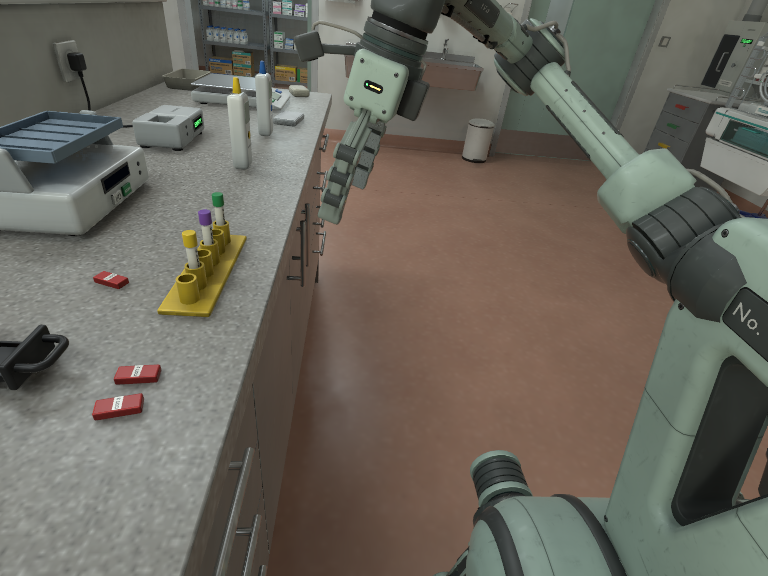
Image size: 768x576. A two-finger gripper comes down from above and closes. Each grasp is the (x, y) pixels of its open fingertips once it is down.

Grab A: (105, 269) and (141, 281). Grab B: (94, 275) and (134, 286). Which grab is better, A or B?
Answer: B

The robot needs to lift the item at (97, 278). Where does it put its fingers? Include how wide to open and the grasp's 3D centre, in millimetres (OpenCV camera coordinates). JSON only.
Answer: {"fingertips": [[97, 291], [125, 273]], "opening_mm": 45, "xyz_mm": [-344, -7, 542]}

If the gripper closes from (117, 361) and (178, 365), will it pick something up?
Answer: No

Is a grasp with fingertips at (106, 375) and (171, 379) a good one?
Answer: Yes

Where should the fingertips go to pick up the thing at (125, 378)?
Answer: [[133, 392], [144, 363]]

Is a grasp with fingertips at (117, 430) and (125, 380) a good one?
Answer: No

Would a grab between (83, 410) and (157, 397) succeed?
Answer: Yes

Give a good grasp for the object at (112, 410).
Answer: [[116, 426], [122, 393]]

